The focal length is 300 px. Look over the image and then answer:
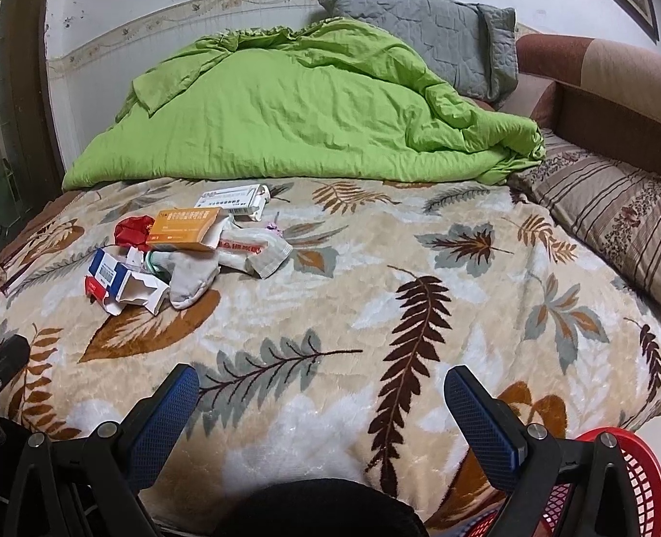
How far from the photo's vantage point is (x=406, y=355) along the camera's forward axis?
0.779 ft

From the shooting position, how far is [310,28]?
0.697 m

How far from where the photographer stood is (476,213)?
1.561 ft

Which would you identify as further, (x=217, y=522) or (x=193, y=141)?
(x=193, y=141)

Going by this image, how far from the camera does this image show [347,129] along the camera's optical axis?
64.2 centimetres

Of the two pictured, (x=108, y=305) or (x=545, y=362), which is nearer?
(x=545, y=362)

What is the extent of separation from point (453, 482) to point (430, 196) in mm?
495

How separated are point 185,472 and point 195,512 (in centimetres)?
3.2

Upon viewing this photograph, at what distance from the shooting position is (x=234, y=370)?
22.1 centimetres

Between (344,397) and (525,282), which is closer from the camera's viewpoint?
(344,397)

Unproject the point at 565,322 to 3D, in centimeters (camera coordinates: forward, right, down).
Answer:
(25.9, 27.3, 5.9)

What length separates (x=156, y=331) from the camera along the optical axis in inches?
9.84

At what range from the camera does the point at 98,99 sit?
2.510 feet

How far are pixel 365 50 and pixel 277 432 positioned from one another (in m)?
0.857

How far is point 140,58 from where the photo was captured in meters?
0.713

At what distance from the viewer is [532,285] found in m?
0.305

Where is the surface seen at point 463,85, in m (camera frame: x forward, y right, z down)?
(0.754, 0.433, -0.596)

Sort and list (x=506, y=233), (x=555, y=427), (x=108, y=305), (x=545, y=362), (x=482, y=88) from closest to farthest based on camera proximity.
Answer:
1. (x=555, y=427)
2. (x=545, y=362)
3. (x=108, y=305)
4. (x=506, y=233)
5. (x=482, y=88)

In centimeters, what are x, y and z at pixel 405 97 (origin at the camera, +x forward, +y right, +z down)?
(65.8, 19.5, -44.4)

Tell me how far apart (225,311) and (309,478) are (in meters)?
0.175

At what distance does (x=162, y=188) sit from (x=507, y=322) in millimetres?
660

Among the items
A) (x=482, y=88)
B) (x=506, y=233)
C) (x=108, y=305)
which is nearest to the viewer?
(x=108, y=305)

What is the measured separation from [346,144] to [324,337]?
0.492 m
